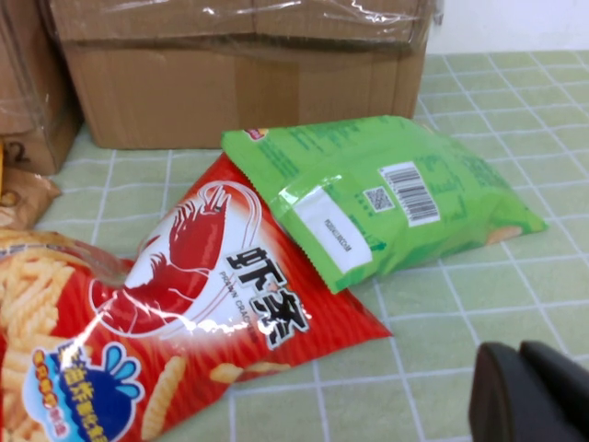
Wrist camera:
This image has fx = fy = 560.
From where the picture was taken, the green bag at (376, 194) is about 11.9in away.
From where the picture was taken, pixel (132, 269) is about 10.8in away.
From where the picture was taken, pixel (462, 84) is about 22.4in away.
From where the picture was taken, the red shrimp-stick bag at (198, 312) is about 10.5in away.
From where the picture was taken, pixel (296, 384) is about 12.2in away.
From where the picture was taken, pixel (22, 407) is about 9.8in away.
